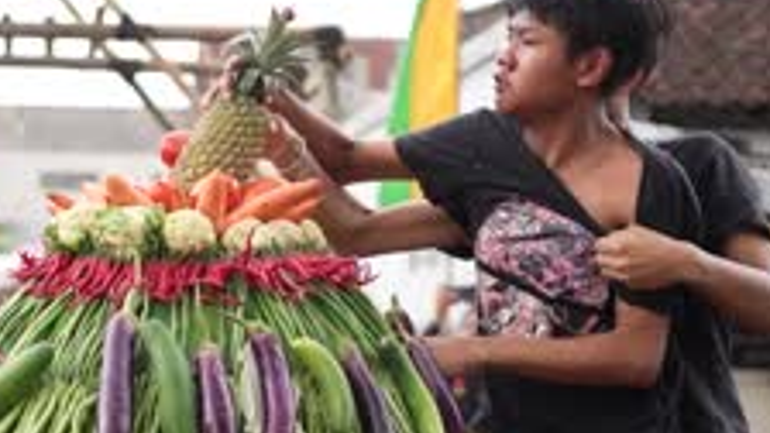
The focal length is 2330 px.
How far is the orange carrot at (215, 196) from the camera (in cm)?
368.6
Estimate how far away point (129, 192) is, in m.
3.73
